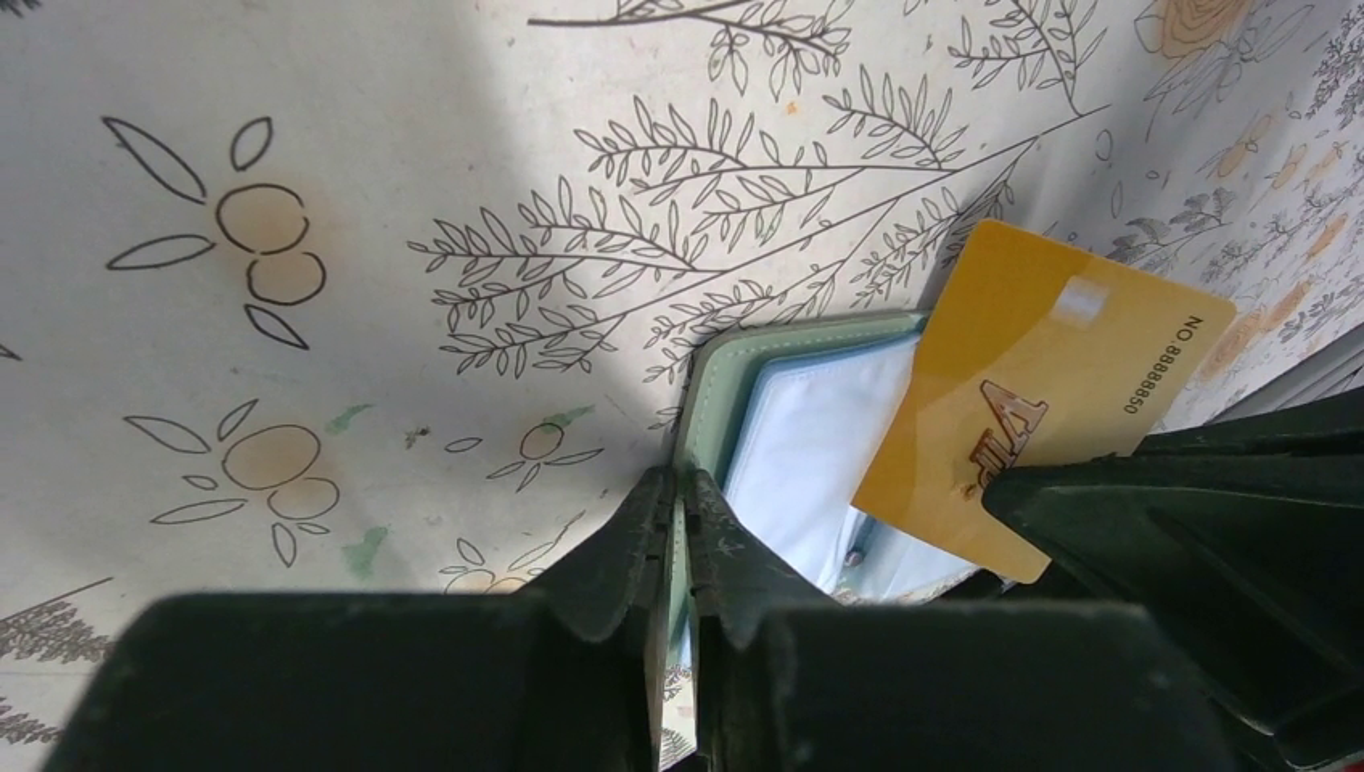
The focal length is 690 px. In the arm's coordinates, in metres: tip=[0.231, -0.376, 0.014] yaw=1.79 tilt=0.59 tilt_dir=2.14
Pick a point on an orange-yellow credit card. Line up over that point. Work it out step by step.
Orange-yellow credit card: pixel (1067, 341)
Going straight down, the gripper lands at: (668, 472)
Offset right in the picture: about 0.086 m
Offset up in the picture: about 0.022 m
Picture right, in the arm's axes = (cos(yaw), sin(yaw)) = (cos(1.79), sin(1.79)) = (-0.217, 0.976)
Picture up, in the arm's axes = (-sin(yaw), cos(yaw)) = (-0.976, -0.217)
Move = offset right * picture right + offset up * picture up = 0.086 * (-0.217, 0.976) + 0.022 * (-0.976, -0.217) = (-0.040, 0.079) m
New position = tip + move = (0.231, -0.376) + (-0.040, 0.079) = (0.191, -0.297) m
Distance to move = sqrt((-0.040)^2 + 0.079^2) = 0.089 m
Lined up before moving (within 0.02 m)? 0.089 >= 0.02, so no
